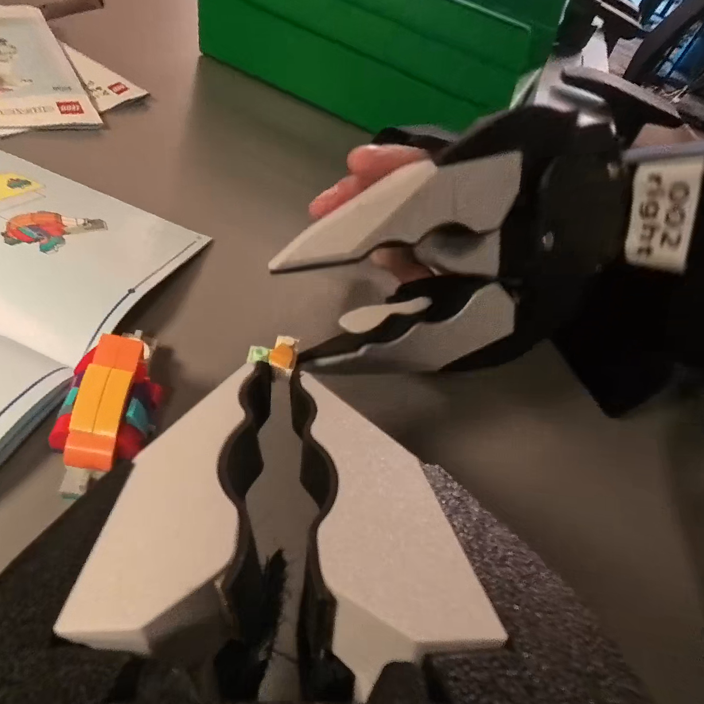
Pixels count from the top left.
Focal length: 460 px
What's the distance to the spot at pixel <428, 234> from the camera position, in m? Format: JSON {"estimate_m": 0.177}
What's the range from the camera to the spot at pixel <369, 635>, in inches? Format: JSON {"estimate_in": 2.5}
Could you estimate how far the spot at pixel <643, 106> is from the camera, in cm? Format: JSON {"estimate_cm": 105.6}
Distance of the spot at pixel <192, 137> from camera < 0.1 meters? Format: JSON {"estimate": false}
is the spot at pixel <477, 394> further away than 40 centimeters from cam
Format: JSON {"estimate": false}
